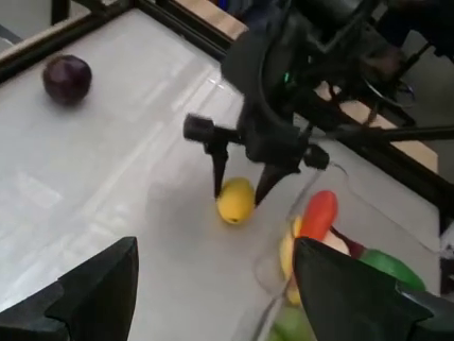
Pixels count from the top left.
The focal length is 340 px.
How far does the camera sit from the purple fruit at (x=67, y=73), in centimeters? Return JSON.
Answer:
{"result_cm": 45.5}
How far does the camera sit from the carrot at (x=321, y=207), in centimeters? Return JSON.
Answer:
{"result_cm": 43.7}
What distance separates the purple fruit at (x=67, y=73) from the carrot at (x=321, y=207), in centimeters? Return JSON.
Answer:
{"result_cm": 37.6}
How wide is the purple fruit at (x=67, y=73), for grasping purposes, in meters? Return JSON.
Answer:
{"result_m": 0.061}
